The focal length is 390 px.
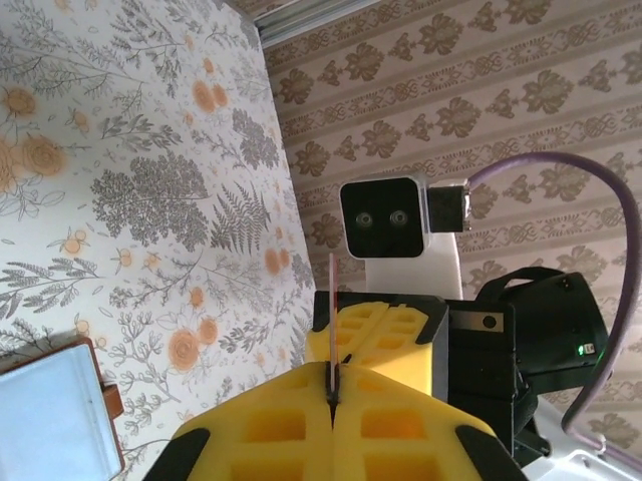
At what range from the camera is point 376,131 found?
2.300 feet

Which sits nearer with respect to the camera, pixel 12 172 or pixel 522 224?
pixel 12 172

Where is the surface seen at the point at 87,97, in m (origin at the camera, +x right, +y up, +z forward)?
(-0.200, 0.121, 0.326)

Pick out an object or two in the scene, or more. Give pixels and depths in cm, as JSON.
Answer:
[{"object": "card holder", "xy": [55, 421], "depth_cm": 24.3}]

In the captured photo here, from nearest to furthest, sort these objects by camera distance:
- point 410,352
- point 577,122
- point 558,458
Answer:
1. point 410,352
2. point 558,458
3. point 577,122

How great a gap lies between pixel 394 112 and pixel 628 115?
347mm

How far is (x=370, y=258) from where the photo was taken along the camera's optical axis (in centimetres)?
20.3

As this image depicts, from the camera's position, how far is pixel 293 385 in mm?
79

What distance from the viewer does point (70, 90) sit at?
0.31 metres

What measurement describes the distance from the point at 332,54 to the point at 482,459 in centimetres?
75.9

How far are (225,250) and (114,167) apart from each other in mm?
163

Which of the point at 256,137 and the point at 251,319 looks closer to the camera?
the point at 251,319

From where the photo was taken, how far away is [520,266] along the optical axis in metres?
0.64

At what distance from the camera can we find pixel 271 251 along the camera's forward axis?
0.57 metres

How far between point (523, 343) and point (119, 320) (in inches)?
11.68

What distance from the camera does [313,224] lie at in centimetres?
76.1

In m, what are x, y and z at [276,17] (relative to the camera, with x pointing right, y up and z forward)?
(-0.087, 0.406, 0.703)

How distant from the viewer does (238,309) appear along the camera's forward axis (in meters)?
0.47
